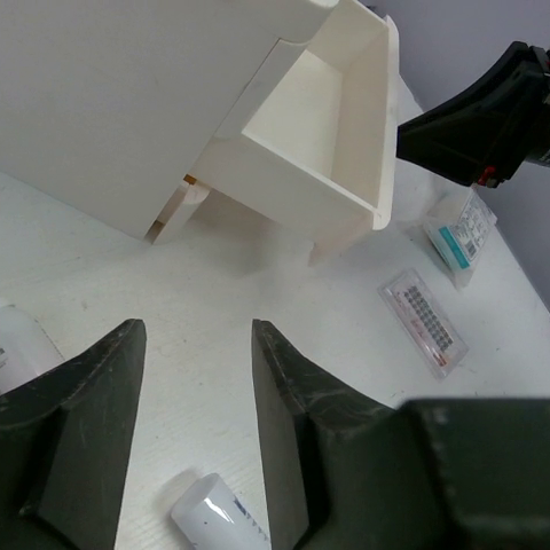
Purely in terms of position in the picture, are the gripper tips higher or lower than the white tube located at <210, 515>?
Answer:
Higher.
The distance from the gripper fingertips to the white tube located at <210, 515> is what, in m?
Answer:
0.210m.
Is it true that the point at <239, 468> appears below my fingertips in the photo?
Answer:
Yes.
